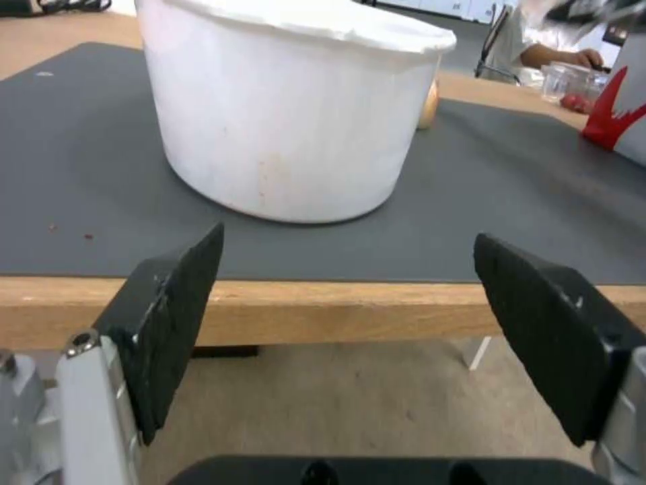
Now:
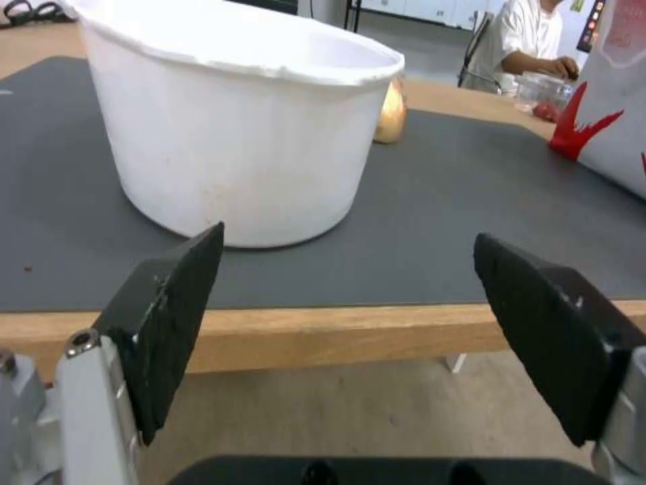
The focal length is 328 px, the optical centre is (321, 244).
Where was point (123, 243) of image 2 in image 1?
[174, 215]
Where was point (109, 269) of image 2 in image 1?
[163, 239]
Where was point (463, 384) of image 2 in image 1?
[479, 381]
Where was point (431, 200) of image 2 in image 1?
[470, 184]
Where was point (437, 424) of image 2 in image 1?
[454, 421]
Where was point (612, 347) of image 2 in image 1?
on the gripper
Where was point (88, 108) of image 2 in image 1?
[126, 89]
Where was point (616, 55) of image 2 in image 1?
out of view
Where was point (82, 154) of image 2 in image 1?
[125, 132]
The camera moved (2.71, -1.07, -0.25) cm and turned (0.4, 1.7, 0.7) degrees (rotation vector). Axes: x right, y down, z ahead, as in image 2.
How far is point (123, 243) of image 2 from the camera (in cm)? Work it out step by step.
In image 1: (174, 215)
Lens distortion: small, but non-square pixels can throw off triangulation
Depth ≈ 21.0 cm
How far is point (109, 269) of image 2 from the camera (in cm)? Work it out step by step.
In image 1: (163, 239)
Lens distortion: small
Without the rotation = (163, 239) rotated by (-0.4, -1.7, -0.7) degrees = (151, 243)
Shift in x = 151 - 109 = 42 px
Pixels from centre = 151 - 321 = -170 px
Depth = (focal length × move right - pixels from centre × move ahead) / shift = (328 × 2.71 - (-170) × (-0.25)) / 42 = (888.88 - 42.5) / 42 = 846.38 / 42 = 20.2 cm
